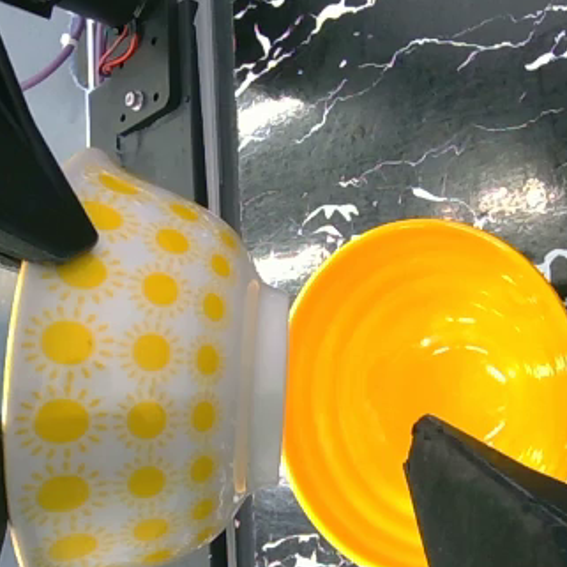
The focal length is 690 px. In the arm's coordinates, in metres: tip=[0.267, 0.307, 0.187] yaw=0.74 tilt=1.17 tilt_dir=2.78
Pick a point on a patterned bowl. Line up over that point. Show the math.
Patterned bowl: pixel (147, 370)
Where the gripper would land: (210, 433)
Error right in the image ≈ -0.003 m
Error up in the image ≈ 0.013 m
Image right, in the arm's axes = (cos(yaw), sin(yaw)) = (cos(0.74), sin(0.74)) = (0.738, 0.674)
Image up, in the arm's axes = (-sin(yaw), cos(yaw)) = (-0.674, 0.738)
Move = error right · image right + error up · image up = -0.003 · (0.738, 0.674) + 0.013 · (-0.674, 0.738) = (-0.011, 0.008) m
Goal = tip + move = (0.267, 0.307) + (-0.011, 0.008) = (0.256, 0.315) m
Length of the move = √((-0.011)² + 0.008²) = 0.014 m
Lined up before moving (within 0.02 m)? 0.014 < 0.02, so yes
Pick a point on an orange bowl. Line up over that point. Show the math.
Orange bowl: pixel (426, 318)
Where the gripper would land: (210, 433)
Error right in the image ≈ -0.034 m (measured in the arm's xy plane; from this camera angle, the point appears right of the landing spot)
Error up in the image ≈ 0.040 m
Image right, in the arm's axes = (cos(yaw), sin(yaw)) = (cos(0.74), sin(0.74)) = (0.738, 0.674)
Image up, in the arm's axes = (-sin(yaw), cos(yaw)) = (-0.674, 0.738)
Move = error right · image right + error up · image up = -0.034 · (0.738, 0.674) + 0.040 · (-0.674, 0.738) = (-0.052, 0.007) m
Goal = tip + move = (0.267, 0.307) + (-0.052, 0.007) = (0.215, 0.314) m
Length of the move = √((-0.052)² + 0.007²) = 0.052 m
Lined up before moving (within 0.02 m)? 0.052 ≥ 0.02, so no
